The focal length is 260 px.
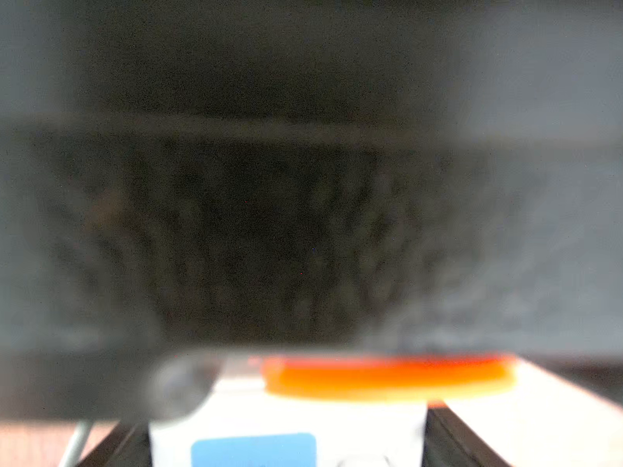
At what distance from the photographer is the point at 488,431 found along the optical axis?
0.367ft

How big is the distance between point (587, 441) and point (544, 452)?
19mm

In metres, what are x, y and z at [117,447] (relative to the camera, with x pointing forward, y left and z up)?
(0.060, 0.047, -0.049)

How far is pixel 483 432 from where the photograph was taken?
4.40 inches

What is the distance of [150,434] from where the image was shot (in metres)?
0.07

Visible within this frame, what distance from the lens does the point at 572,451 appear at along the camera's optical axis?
0.12 m

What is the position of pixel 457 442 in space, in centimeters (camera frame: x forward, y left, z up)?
(6.9, -3.7, -5.0)

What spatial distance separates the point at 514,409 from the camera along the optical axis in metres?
0.11

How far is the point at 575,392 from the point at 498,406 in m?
0.03

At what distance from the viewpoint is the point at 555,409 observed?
0.11 m

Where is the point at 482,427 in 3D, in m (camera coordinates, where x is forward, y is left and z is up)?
(0.111, -0.070, -0.075)

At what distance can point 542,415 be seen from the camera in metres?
0.11

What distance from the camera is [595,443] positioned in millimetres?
120

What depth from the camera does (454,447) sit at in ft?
0.23
